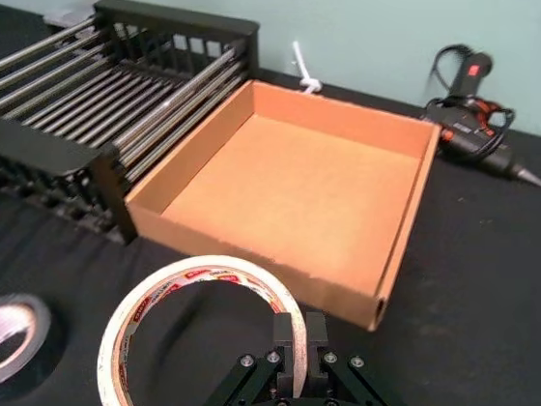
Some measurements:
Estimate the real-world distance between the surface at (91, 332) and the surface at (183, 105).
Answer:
19.1 centimeters.
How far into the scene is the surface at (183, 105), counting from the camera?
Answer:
33.1 centimeters.
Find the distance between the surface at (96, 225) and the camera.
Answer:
30.7 centimeters.
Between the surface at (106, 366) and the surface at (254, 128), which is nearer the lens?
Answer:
The surface at (106, 366).
